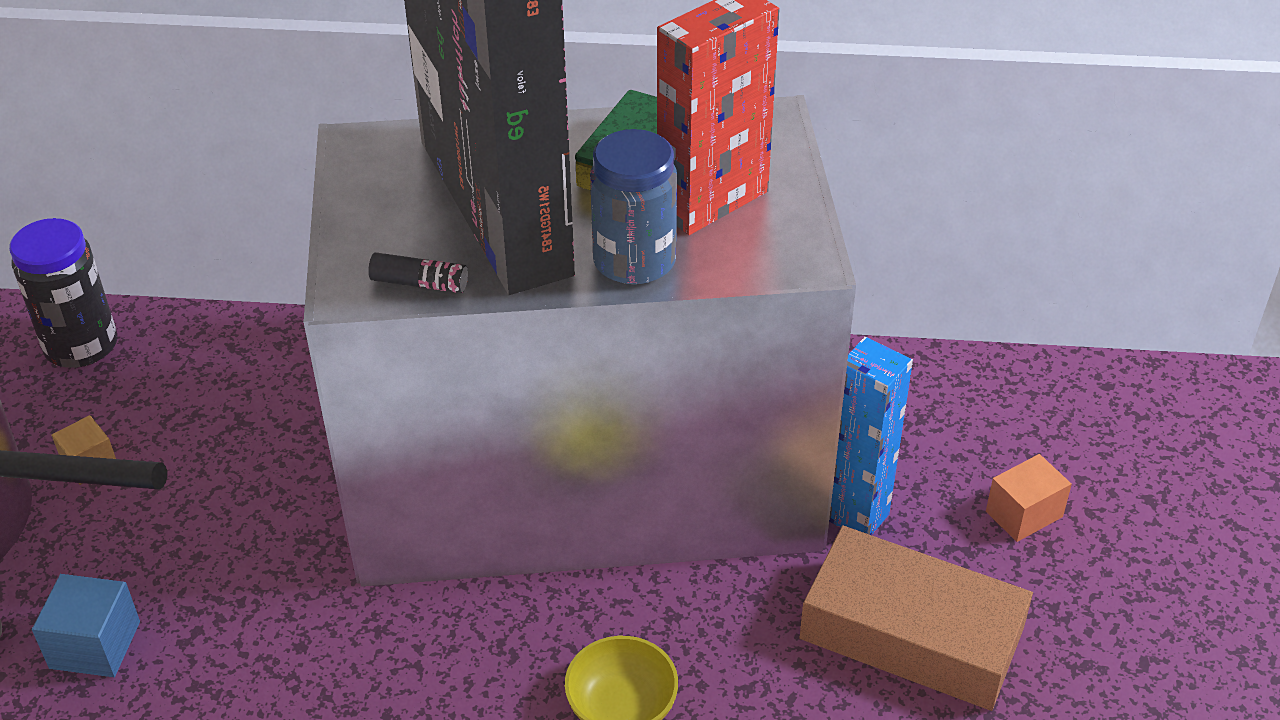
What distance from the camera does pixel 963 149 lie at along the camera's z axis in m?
1.841

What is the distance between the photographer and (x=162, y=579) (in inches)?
55.80

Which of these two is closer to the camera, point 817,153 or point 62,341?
point 817,153

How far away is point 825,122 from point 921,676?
28.36 inches

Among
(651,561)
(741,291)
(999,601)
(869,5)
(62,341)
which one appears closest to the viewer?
(741,291)

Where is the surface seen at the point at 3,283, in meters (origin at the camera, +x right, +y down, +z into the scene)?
(-0.812, -0.098, 2.116)

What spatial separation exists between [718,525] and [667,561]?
61mm

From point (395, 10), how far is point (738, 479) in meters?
2.111

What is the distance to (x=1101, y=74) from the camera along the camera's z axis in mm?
1757

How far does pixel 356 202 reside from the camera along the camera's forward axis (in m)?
1.295

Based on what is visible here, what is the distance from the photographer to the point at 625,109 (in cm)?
132.6

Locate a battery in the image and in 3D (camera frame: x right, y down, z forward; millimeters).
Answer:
(418,272), at (-161, -64, 1209)

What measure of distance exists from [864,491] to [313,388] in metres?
0.538

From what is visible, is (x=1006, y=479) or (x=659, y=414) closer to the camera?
(x=659, y=414)

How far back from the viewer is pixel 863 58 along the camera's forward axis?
5.802 feet

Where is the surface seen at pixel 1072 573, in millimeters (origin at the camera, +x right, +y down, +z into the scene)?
(369, 182, 1416)

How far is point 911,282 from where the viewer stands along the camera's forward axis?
1984 millimetres

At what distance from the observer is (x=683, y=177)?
4.037ft

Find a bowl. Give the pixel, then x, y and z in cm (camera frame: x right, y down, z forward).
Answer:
(621, 680), at (-1.5, 25.8, 133.7)
